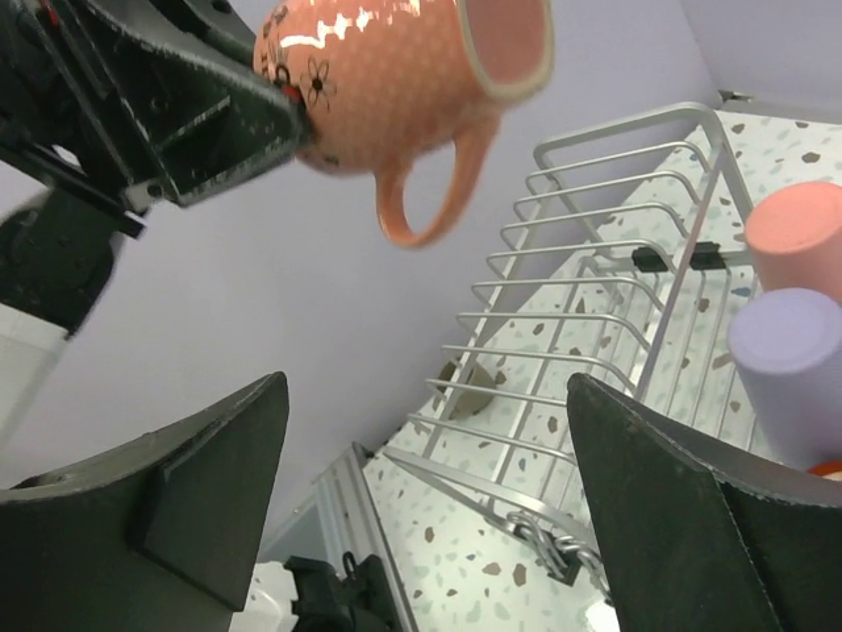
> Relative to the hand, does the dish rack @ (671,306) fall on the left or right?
Right
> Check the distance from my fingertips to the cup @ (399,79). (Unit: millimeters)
Roughly 89 millimeters
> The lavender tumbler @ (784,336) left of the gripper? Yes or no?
No
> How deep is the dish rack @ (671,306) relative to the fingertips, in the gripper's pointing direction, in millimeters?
Roughly 139 millimeters
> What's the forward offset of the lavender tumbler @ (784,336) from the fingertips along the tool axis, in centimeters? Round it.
Roughly 10 centimeters
